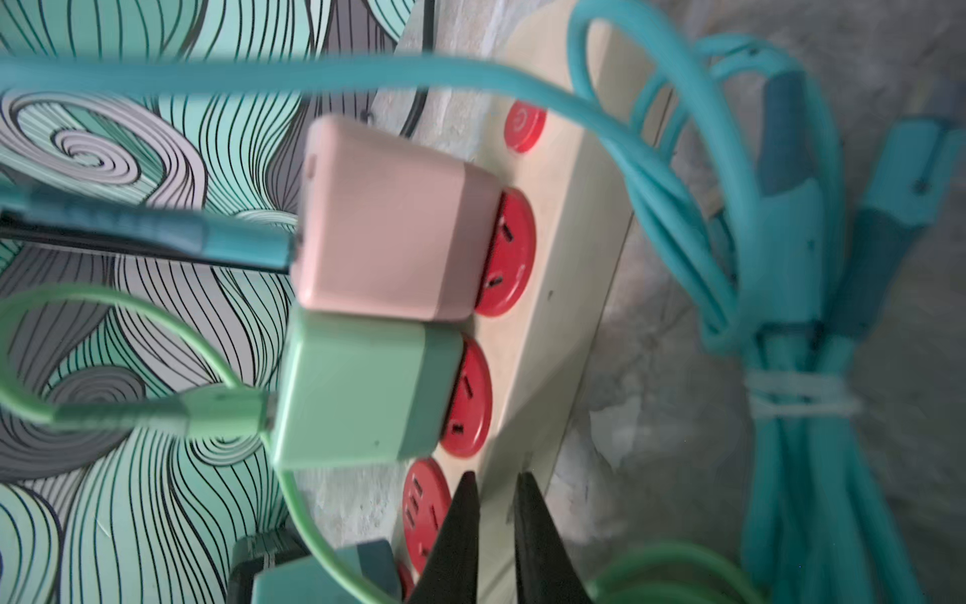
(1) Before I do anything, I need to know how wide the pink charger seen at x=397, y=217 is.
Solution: 1.8 inches
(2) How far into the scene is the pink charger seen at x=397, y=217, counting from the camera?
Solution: 3.2 inches
